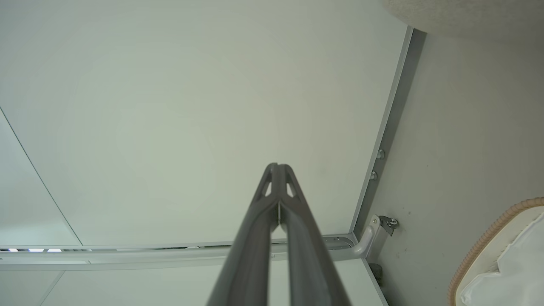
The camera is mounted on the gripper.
> What's the distance to the surface at (403, 163) from the camera position?
[a] 70.4 centimetres
[b] 104.5 centimetres
a
> Which of these two is further from the camera: the surface at (59, 105), the surface at (468, 50)?
[a] the surface at (59, 105)
[b] the surface at (468, 50)
a
> Find the depth of the surface at (305, 182).
[a] 19.1 centimetres
[b] 79.1 centimetres
[c] 160.9 centimetres
[d] 38.9 centimetres
b
> Please tell me the depth of the surface at (193, 68) as seen from the camera.
[a] 56.7 centimetres
[b] 31.3 centimetres
a
> What distance is the surface at (180, 152) from the camera at?
[a] 18.1 centimetres
[b] 28.1 centimetres
[c] 67.8 centimetres
[d] 43.6 centimetres
c
> How far does the camera sit from the surface at (245, 22)?
[a] 29.5 centimetres
[b] 16.4 centimetres
[c] 53.0 centimetres
c
> Distance from the surface at (403, 163) to the surface at (245, 22)?
[a] 242.7 centimetres
[b] 34.6 centimetres
[c] 66.2 centimetres
[d] 126.8 centimetres
c
